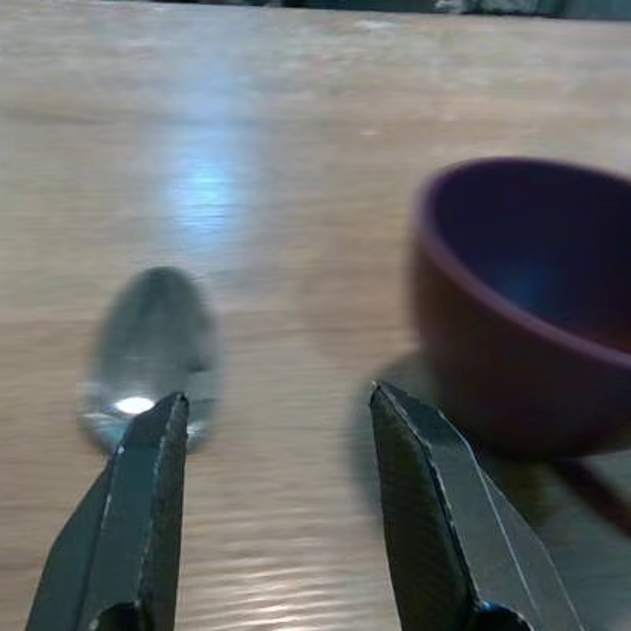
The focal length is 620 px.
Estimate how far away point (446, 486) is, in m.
0.08
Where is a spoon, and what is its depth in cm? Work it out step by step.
Pixel: (150, 359)
Edge pixels: (89, 359), (216, 359)
Span in pixels = 216 - 89 = 127 px
Actual span: about 3.8 cm
Depth = focal length * actual span / span in pixels = 620 * 3.8 / 127 = 18.6 cm
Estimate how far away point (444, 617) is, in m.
0.07
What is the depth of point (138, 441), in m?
0.09
